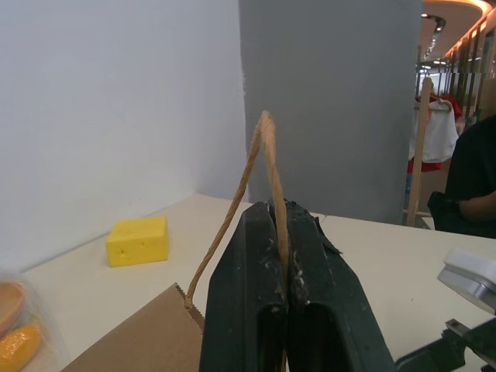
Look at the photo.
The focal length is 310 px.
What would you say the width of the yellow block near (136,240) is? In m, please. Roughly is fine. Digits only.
0.10
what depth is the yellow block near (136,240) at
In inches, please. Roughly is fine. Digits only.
20
